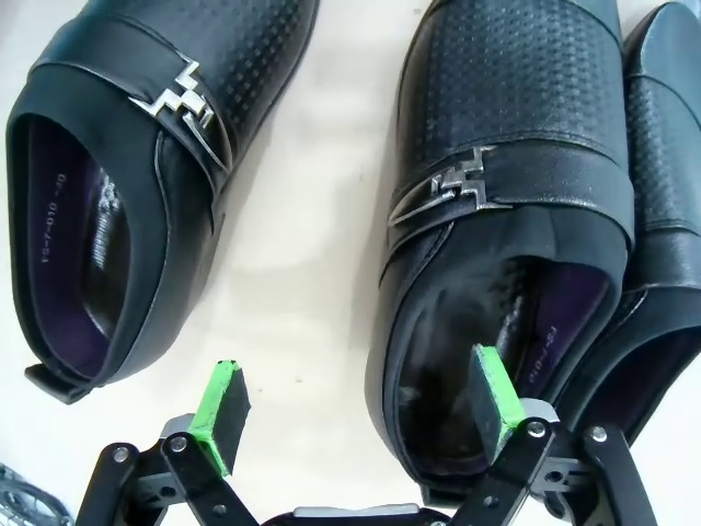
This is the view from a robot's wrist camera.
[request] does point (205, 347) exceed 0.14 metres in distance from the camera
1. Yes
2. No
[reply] 1. Yes
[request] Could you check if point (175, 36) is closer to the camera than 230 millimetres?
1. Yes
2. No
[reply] 1. Yes
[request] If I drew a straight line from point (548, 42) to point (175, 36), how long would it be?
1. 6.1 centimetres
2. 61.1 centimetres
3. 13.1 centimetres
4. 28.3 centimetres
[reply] 3. 13.1 centimetres
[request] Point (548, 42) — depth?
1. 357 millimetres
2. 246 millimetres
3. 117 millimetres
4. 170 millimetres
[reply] 3. 117 millimetres
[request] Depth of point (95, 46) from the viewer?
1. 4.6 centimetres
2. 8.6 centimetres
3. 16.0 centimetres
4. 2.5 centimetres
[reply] 2. 8.6 centimetres
